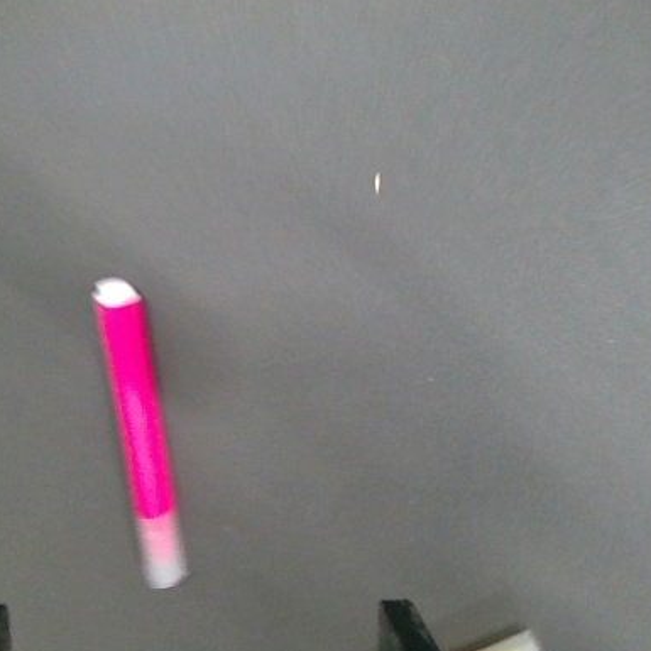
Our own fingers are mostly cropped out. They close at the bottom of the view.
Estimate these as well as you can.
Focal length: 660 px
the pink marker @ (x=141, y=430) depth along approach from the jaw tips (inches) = 3.8
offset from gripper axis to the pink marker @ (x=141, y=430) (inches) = left: 1.1, up: 1.7
